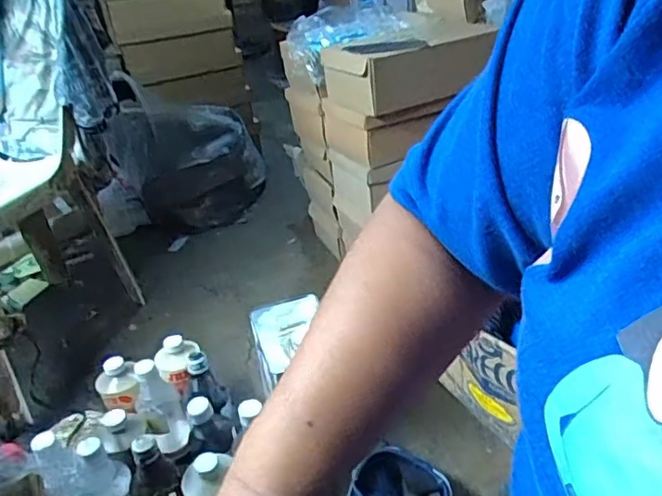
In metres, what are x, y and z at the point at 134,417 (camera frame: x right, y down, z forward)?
(-0.283, 0.245, 0.846)

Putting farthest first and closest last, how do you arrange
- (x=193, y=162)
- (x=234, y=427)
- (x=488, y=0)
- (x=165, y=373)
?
1. (x=193, y=162)
2. (x=488, y=0)
3. (x=165, y=373)
4. (x=234, y=427)

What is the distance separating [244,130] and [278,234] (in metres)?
0.30

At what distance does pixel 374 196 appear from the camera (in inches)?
43.40

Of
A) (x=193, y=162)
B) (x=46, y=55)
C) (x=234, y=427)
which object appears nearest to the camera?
(x=234, y=427)

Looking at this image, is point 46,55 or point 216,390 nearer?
point 216,390

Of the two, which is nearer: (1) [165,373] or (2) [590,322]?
(2) [590,322]

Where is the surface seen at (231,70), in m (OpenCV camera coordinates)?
(-0.307, -0.546, 1.798)

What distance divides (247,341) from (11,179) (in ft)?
1.73

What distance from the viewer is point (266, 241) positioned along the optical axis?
5.238 feet

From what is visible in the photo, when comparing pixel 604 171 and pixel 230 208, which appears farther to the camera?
pixel 230 208

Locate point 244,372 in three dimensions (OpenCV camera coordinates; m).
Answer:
(-0.163, 0.237, 1.109)

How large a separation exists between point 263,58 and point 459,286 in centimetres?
267.5

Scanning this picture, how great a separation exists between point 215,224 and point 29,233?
0.45 metres

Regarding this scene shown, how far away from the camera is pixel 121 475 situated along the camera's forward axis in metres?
0.80

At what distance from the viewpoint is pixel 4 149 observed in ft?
3.77

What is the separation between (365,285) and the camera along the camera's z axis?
1.036 ft

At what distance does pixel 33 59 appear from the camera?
41.63 inches

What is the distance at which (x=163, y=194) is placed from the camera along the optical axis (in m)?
1.58

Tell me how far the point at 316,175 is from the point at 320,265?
0.21m

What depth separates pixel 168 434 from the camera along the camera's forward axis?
2.970ft

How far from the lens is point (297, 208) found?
1656 millimetres

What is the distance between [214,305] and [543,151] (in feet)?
3.66
